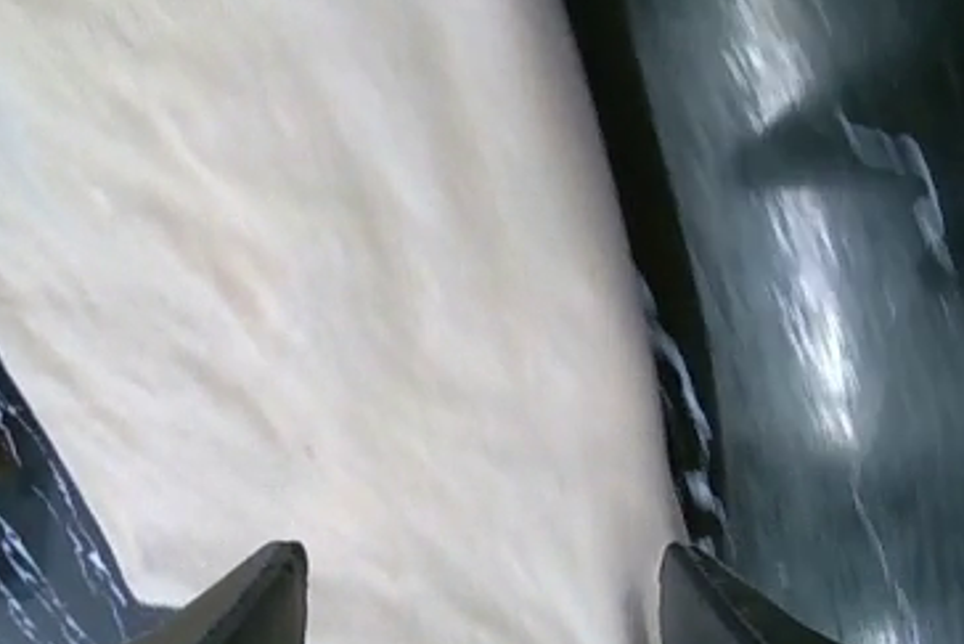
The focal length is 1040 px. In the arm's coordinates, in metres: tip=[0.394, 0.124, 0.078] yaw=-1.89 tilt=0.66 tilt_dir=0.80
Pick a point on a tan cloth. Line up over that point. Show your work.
Tan cloth: pixel (231, 88)
Going straight down, the gripper lands at: (691, 360)
Gap right in the picture ≈ -0.104 m
Gap up in the picture ≈ 0.037 m
Picture right, in the arm's axes = (cos(yaw), sin(yaw)) = (cos(-1.89), sin(-1.89)) = (-0.314, -0.949)
Picture up, in the arm's axes = (-sin(yaw), cos(yaw)) = (0.949, -0.314)
Move = gap right × picture right + gap up × picture up = -0.104 × (-0.314, -0.949) + 0.037 × (0.949, -0.314) = (0.068, 0.087) m
New position = tip + move = (0.394, 0.124) + (0.068, 0.087) = (0.462, 0.211) m
Distance to move = √(0.068² + 0.087²) = 0.110 m
Lined up before the move (within 0.02 m)? 0.110 ≥ 0.02, so no
